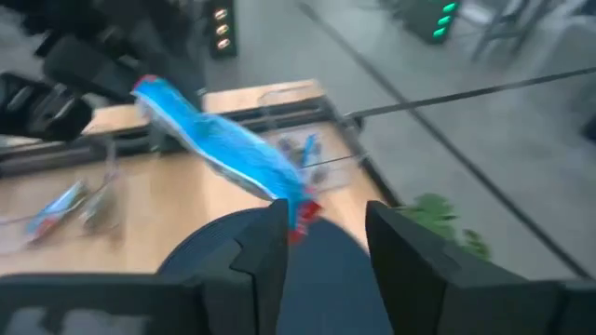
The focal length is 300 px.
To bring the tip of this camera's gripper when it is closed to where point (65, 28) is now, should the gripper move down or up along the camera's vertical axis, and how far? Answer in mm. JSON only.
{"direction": "up", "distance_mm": 104}

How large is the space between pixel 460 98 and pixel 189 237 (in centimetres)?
254.5

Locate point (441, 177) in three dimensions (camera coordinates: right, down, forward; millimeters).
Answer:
(872, 63, 1810)

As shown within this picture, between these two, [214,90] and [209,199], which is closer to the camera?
[209,199]

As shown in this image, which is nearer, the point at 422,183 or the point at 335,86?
the point at 422,183

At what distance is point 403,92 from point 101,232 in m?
2.362

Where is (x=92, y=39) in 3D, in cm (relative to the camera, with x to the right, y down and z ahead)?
(-13.1, -8.1, 18.9)

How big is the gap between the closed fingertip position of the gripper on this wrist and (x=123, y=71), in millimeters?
170

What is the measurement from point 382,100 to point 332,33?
1232 millimetres

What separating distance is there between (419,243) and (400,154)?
1.951 meters

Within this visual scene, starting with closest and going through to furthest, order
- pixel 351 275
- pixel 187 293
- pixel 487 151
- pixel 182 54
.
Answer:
1. pixel 187 293
2. pixel 182 54
3. pixel 351 275
4. pixel 487 151

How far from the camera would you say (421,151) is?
1.950 metres

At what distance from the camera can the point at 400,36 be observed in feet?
10.478

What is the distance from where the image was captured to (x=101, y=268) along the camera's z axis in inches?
18.58

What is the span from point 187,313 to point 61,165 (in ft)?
2.408

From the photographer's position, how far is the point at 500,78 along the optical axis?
271.2 centimetres

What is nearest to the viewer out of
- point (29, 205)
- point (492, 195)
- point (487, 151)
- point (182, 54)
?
point (182, 54)

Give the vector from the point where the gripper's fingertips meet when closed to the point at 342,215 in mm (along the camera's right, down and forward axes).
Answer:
(74, 75, 468)

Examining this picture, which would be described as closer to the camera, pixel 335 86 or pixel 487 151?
pixel 487 151

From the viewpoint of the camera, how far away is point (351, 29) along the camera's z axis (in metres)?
3.236

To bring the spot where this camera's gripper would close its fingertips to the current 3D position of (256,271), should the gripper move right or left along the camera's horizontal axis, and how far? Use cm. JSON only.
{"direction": "left", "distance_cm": 1.9}

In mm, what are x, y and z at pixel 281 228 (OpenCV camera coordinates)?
(-4, 17, 82)

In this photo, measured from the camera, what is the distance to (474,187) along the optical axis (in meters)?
1.775

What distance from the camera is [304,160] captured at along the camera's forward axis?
0.612m

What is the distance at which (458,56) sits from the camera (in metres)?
2.963

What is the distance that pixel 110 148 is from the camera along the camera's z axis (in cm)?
61.3

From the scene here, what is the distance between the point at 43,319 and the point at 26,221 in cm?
65.8
